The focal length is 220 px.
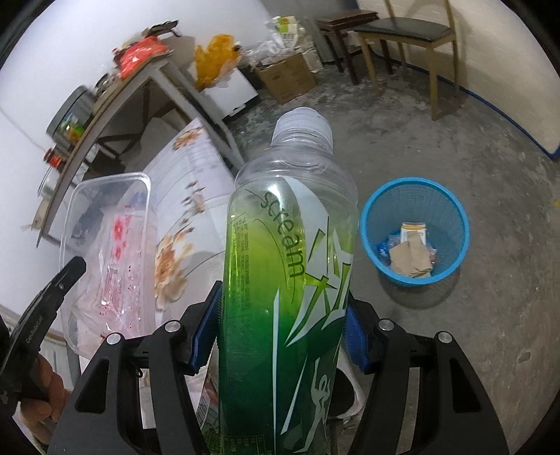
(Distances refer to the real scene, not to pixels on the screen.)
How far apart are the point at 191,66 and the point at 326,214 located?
6.921 feet

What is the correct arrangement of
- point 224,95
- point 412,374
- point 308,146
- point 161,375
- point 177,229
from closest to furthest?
point 161,375, point 308,146, point 177,229, point 412,374, point 224,95

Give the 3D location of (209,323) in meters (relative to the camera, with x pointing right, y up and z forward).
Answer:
(-0.029, -0.039, 0.083)

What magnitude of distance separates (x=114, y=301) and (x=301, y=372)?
6.44 inches

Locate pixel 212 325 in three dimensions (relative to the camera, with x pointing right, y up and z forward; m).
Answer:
(-0.029, -0.041, 0.085)

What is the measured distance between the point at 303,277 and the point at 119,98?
2.799 feet

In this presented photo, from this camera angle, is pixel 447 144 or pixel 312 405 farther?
pixel 447 144

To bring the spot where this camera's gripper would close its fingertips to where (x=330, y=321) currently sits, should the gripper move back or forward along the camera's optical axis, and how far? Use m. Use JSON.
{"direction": "back", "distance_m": 0.051}

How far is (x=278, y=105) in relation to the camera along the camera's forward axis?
4.173 feet

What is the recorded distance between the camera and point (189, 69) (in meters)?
1.403

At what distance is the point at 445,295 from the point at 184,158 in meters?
0.743

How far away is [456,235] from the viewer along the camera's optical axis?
1.201ft

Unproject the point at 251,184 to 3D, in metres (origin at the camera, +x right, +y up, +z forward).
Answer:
(-0.012, 0.021, 0.092)

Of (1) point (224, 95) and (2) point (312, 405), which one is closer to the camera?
(2) point (312, 405)

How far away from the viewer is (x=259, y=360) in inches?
2.74

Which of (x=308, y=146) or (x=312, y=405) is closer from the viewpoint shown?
(x=312, y=405)

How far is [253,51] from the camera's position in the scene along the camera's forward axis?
112.2 centimetres

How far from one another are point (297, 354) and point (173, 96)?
841 millimetres

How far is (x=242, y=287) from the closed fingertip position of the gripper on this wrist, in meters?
0.053

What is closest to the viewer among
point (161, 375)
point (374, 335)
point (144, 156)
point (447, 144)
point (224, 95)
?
point (161, 375)

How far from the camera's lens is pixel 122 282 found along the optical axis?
0.468 ft

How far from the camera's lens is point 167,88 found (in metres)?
0.567

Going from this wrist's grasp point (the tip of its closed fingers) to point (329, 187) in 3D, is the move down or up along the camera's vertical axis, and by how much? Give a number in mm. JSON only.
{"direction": "up", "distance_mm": 56}

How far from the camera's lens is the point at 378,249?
1.707ft

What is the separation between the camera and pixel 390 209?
49.9 centimetres

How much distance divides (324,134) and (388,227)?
0.508 meters

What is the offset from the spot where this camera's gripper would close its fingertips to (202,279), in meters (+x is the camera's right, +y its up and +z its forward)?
(-0.084, -0.016, 0.094)
